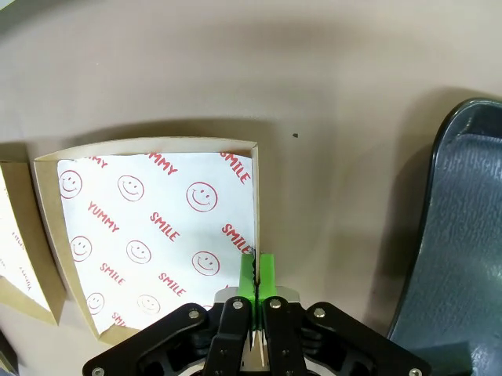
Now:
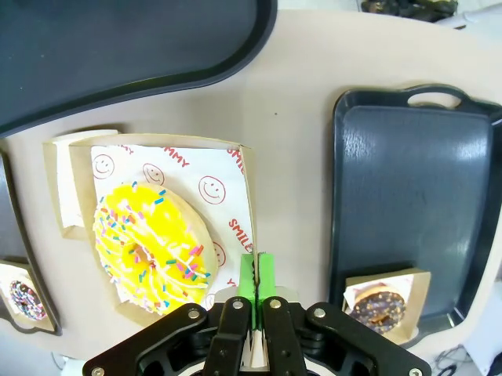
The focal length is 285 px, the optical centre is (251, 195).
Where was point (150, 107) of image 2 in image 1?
[56, 114]
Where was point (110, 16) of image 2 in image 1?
out of view
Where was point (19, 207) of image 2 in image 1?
out of view
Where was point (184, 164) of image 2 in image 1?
moved
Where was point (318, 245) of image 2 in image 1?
hidden
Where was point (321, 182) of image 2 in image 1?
[373, 278]
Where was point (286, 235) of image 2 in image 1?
hidden
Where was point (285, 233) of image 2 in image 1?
hidden
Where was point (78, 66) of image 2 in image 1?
out of view
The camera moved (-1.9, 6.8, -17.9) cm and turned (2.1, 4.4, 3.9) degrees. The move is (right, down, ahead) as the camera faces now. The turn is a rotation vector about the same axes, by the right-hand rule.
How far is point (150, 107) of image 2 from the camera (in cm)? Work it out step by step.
Match in image 1: (56, 114)
Lens distortion: too large to triangulate
Depth by eye ≈ 32.0 cm
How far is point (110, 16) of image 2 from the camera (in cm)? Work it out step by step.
Match in image 1: out of view, so can't triangulate
Depth by eye ≈ 28.1 cm
